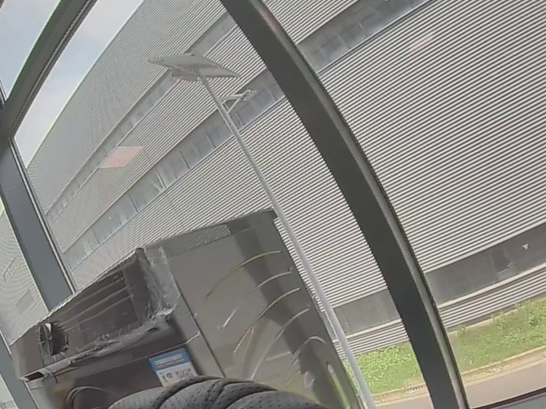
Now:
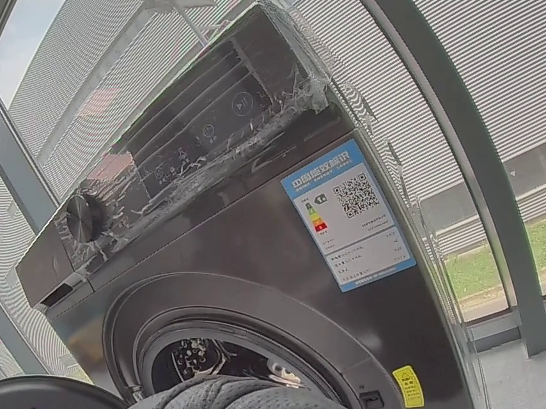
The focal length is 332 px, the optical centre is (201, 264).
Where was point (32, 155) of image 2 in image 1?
[43, 214]
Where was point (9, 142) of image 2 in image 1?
[24, 203]
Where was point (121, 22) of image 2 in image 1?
[125, 123]
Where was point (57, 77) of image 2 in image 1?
[71, 157]
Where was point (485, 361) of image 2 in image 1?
out of view
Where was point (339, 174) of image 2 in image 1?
[177, 366]
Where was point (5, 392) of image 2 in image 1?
out of view
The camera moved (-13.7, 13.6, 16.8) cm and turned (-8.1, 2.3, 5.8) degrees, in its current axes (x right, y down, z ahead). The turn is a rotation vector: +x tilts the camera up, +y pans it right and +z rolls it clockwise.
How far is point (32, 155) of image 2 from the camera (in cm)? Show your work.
Match in image 1: (43, 214)
Lens distortion: too large to triangulate
Estimated depth ≈ 148.6 cm
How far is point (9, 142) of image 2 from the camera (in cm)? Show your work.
Match in image 1: (24, 203)
Lens distortion: too large to triangulate
Estimated depth ≈ 140.6 cm
